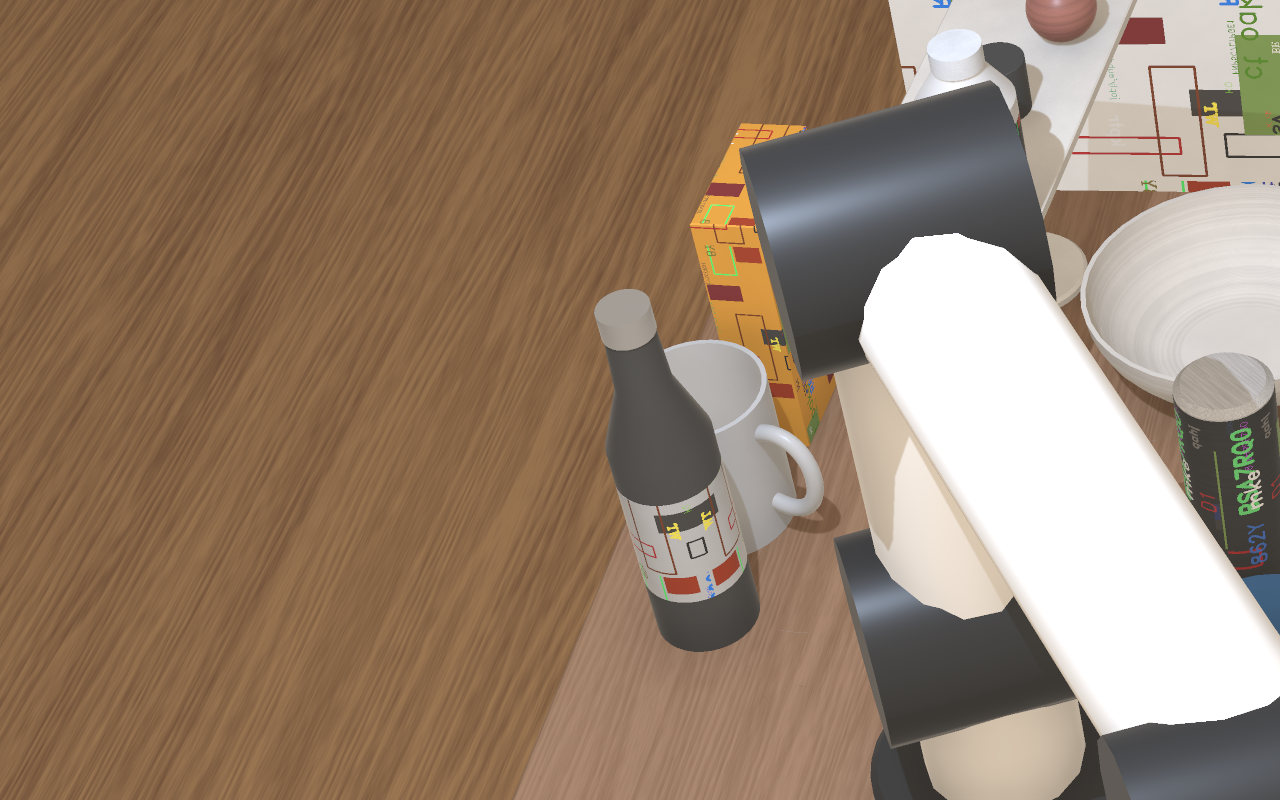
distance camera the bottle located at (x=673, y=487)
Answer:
~1.65 m
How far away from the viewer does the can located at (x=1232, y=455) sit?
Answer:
~1.61 m
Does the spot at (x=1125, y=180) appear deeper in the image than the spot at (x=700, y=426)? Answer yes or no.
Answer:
yes
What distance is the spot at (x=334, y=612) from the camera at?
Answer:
~2.85 m
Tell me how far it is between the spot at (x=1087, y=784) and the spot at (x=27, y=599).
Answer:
~1.62 m
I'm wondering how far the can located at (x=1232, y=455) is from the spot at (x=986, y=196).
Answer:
~0.35 m
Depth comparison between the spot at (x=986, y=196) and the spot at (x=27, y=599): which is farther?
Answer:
the spot at (x=27, y=599)
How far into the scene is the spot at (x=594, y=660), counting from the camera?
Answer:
~1.75 m
